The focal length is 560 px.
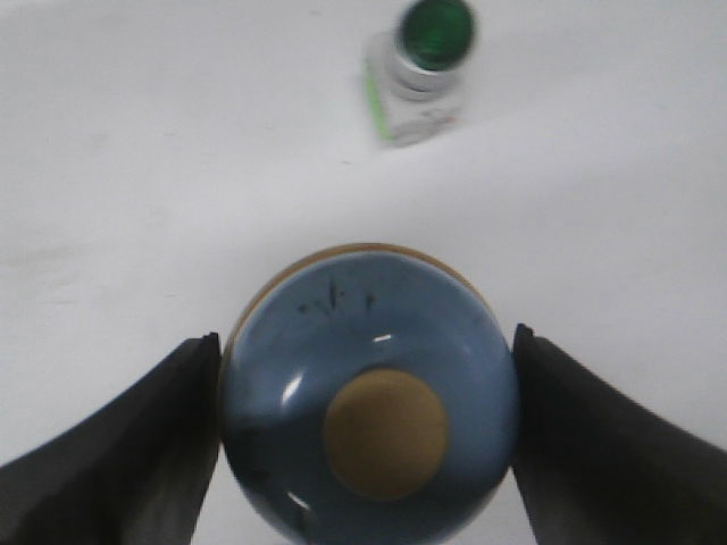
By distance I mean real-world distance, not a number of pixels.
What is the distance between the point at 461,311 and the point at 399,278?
0.012 m

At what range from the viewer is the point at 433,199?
0.249m

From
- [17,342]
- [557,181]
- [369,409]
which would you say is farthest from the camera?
[557,181]

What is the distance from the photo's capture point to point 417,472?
9.1cm

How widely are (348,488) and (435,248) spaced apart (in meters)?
0.165

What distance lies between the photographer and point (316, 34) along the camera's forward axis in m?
0.252

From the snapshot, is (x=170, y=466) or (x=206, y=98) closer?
(x=170, y=466)

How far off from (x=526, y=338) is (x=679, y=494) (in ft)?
0.146

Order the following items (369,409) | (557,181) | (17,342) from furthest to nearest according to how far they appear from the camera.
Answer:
(557,181) → (17,342) → (369,409)

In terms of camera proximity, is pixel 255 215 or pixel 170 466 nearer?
pixel 170 466

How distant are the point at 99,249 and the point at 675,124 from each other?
0.865ft

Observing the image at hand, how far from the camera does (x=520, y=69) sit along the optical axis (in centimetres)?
25.8

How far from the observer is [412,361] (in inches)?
3.62

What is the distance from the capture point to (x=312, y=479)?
0.297ft

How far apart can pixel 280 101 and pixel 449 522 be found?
197mm

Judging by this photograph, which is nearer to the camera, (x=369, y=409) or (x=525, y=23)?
(x=369, y=409)

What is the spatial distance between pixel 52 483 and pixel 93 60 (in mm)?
221

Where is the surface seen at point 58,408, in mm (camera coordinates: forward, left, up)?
(225, 122, -64)

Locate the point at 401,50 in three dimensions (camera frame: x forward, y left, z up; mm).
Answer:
(179, -12, 63)

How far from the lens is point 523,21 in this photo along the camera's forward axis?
0.856ft

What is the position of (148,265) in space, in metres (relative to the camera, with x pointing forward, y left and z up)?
(0.235, 0.091, -0.007)

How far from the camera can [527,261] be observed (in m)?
0.249

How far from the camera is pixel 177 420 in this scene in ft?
0.301
